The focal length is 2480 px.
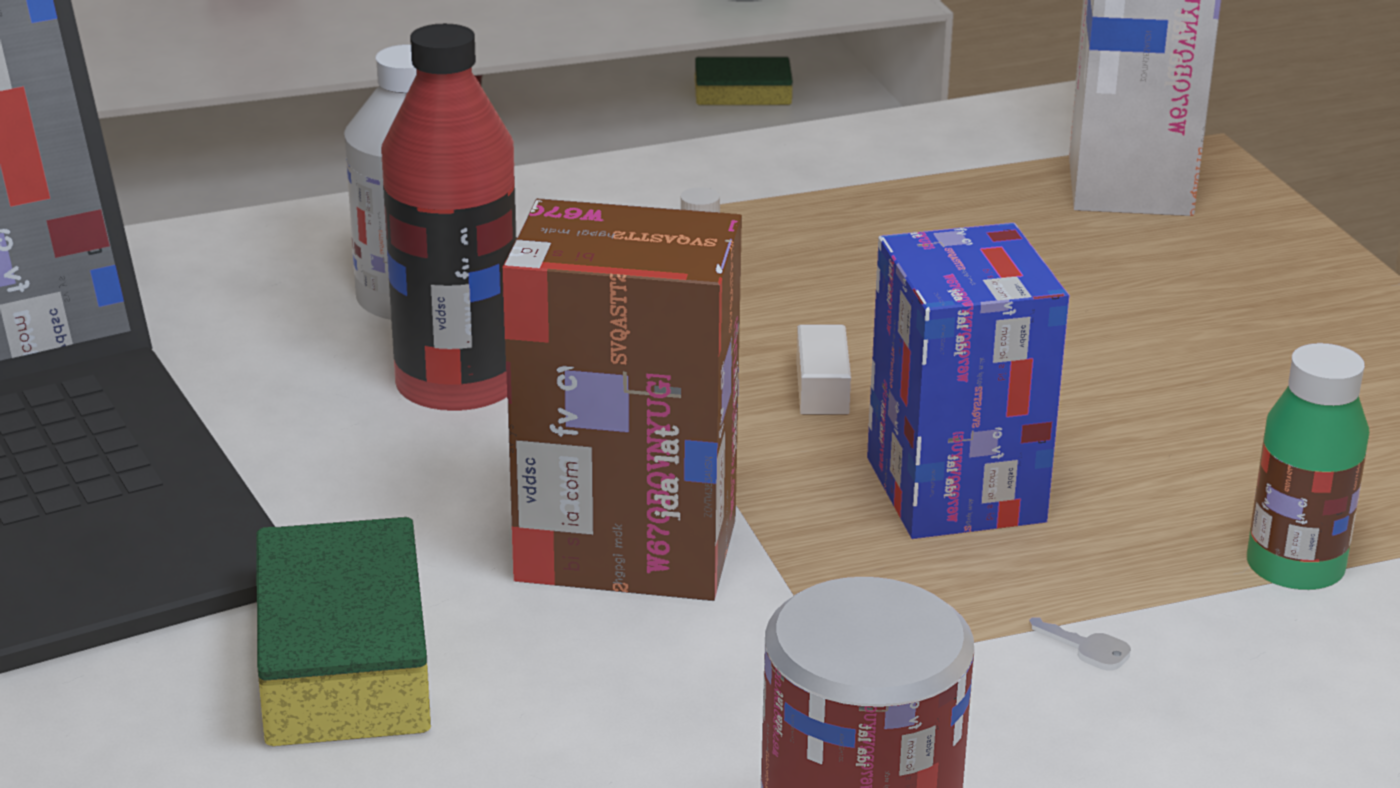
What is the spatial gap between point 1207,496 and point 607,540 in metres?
0.289

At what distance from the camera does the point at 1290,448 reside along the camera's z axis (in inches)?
41.62

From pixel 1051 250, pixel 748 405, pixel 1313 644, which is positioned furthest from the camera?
pixel 1051 250

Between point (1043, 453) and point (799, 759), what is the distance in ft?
0.949

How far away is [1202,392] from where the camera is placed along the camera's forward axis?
4.050ft

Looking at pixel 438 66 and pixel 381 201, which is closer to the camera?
pixel 438 66

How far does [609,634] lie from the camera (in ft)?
3.460

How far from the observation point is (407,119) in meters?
1.152

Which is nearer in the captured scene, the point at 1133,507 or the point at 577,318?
the point at 577,318

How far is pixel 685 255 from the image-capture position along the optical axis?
3.335 ft

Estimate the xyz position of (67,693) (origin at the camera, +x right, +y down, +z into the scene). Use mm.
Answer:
(-259, 123, 1016)

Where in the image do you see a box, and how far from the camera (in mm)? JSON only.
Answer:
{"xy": [965, 379], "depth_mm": 1080}

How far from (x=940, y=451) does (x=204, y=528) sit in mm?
328

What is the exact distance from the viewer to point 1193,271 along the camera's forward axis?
52.99 inches

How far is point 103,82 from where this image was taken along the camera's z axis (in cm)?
211.7

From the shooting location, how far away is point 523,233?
103.2 cm

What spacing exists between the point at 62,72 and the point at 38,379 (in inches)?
5.97

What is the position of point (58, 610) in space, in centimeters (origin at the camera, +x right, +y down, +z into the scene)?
(-27.1, 9.1, 104.5)
